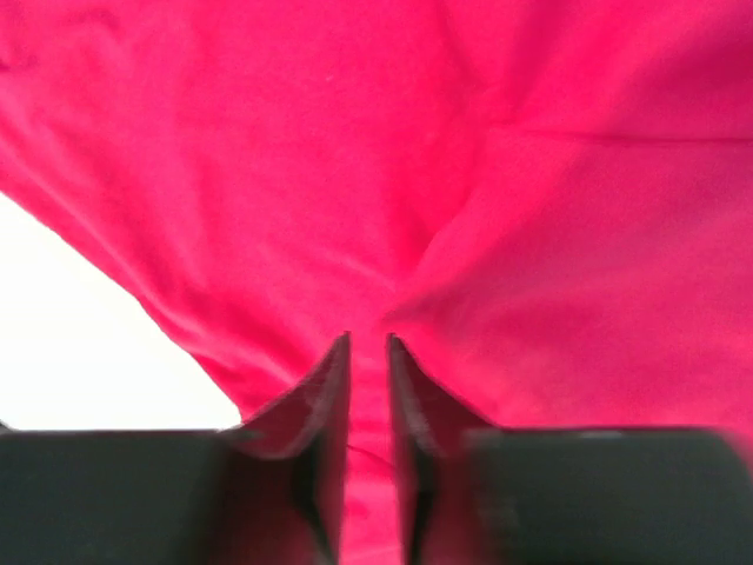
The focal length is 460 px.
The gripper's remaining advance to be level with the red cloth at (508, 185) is 51mm.
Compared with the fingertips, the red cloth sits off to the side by 50mm to the right.
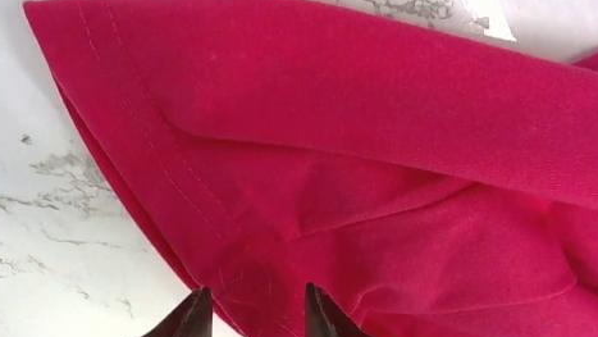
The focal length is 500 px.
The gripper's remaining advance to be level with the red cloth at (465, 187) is 21mm.
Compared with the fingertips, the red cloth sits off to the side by 60mm to the right.
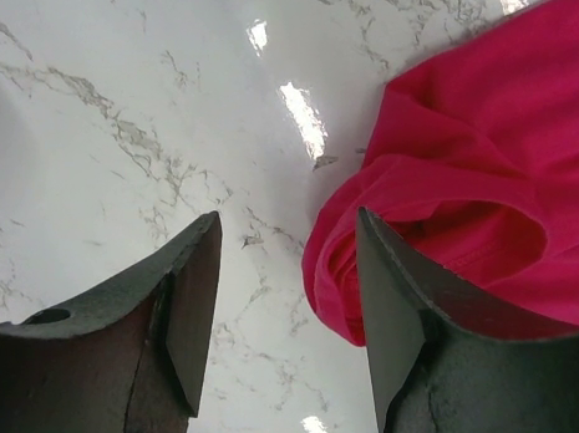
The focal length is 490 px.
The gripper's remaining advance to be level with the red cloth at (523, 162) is 65mm.
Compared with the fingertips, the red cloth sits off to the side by 112mm to the right.
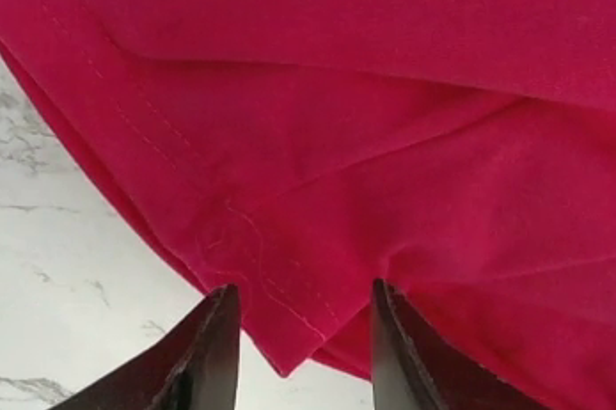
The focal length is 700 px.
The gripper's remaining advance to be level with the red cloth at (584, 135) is 32mm.
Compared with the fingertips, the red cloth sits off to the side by 64mm to the right.
